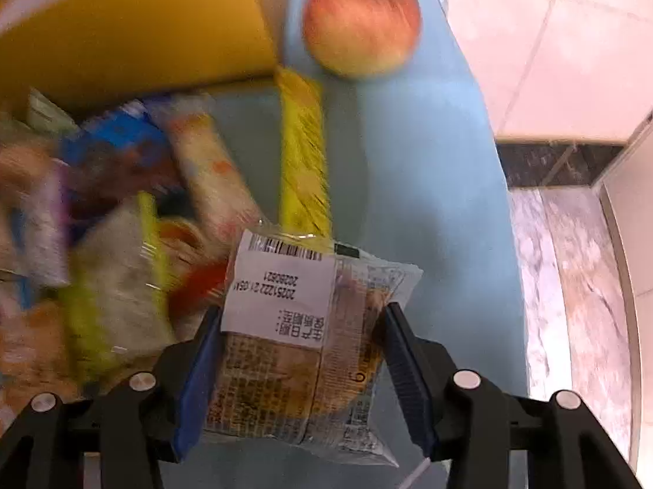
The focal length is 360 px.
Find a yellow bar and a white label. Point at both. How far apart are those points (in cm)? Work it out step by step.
Yellow bar: pixel (306, 154), depth ~ 18.9 cm
White label: pixel (272, 295), depth ~ 11.0 cm
Offset in the image plane ~ 6.0 cm
Depth offset = 18.9 - 11.0 = 7.9 cm
Distance = sqrt(offset in the image plane**2 + depth offset**2) = sqrt(6.0**2 + 7.9**2) = 9.9 cm
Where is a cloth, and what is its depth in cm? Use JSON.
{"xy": [427, 168], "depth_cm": 19.5}
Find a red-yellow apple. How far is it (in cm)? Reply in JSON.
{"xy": [363, 21], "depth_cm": 17.8}
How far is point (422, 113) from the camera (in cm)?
21.0
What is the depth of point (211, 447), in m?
0.151
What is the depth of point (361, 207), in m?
0.191
